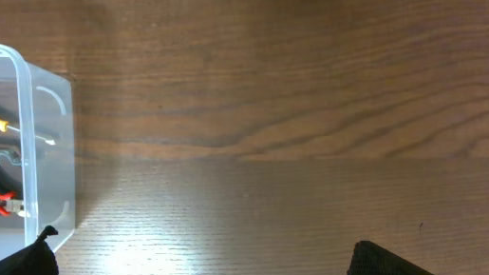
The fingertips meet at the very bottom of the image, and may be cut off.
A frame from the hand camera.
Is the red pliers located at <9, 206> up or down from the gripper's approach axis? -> down
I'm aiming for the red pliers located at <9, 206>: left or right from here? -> left
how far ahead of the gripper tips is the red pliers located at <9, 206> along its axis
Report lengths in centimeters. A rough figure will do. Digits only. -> 19
